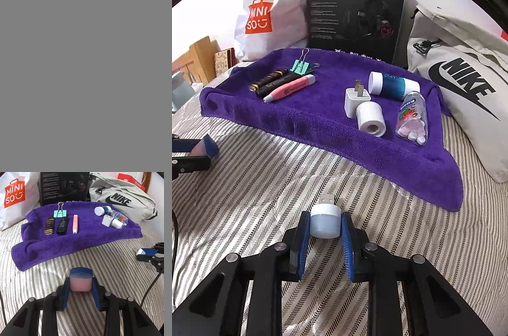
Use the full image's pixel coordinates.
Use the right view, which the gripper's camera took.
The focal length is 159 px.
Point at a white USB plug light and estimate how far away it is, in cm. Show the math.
Pixel: (325, 222)
Edges: (310, 215), (341, 217)
Apparent size = sqrt((341 - 310)**2 + (217 - 215)**2) = 31 px
Physical size ~ 2.2 cm
Depth = focal length * physical size / apparent size = 159 * 2.2 / 31 = 11.3 cm
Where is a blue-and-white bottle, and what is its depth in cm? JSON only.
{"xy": [392, 84], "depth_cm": 18.2}
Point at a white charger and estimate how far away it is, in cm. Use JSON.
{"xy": [354, 102], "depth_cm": 16.0}
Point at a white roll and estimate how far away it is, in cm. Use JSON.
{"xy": [370, 119], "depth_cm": 14.4}
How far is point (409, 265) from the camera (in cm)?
6.4
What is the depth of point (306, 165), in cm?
15.3
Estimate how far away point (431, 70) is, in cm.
18.3
